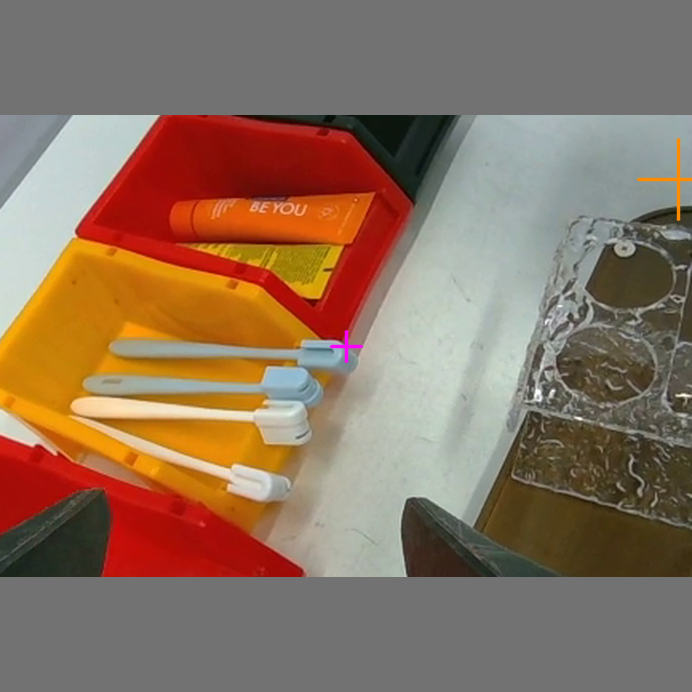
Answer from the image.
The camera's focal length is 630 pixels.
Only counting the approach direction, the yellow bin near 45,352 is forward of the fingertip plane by 20.8cm.
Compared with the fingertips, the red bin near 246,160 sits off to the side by 1.8cm left.
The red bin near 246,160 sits 43.1cm from the camera.
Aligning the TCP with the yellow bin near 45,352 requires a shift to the left.
